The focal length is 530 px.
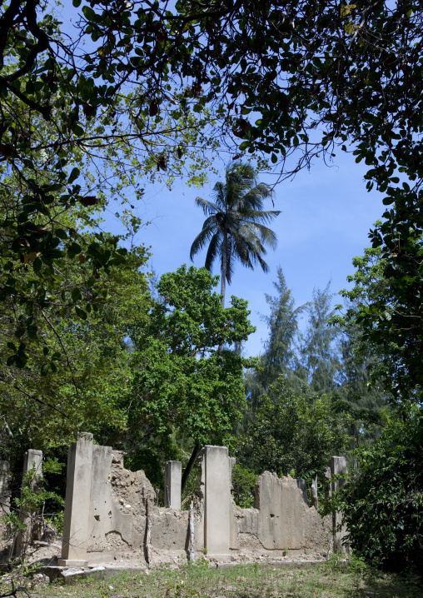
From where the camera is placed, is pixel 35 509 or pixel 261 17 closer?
pixel 261 17

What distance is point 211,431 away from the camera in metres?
18.5

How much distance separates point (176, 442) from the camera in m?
24.6

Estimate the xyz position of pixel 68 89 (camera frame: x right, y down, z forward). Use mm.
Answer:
(-1147, -1682, 4289)

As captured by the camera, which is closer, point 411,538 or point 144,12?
point 144,12

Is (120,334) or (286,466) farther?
(286,466)

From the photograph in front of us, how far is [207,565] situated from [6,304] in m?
6.23

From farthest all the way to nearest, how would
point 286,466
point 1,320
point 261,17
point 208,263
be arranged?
point 208,263 → point 286,466 → point 1,320 → point 261,17

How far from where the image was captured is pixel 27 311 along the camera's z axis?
4.49m

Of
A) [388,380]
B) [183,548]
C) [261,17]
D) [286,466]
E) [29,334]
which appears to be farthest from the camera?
[286,466]

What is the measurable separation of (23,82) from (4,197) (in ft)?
6.27

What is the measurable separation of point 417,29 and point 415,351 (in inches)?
136

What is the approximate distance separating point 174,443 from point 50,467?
1186 cm

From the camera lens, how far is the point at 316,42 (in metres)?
5.01

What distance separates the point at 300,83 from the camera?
510cm

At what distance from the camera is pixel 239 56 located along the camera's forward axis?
5.00m

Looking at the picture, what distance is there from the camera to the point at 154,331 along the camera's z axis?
64.4 ft

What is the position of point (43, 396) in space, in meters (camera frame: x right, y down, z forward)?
(-2.79, 1.62, 8.87)

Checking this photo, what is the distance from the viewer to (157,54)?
459cm

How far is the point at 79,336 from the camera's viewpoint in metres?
12.4

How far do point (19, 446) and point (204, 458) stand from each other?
32.1ft

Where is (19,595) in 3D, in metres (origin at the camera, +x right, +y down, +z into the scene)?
(-2.78, 4.30, 7.73)

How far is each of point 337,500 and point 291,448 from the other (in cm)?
1037
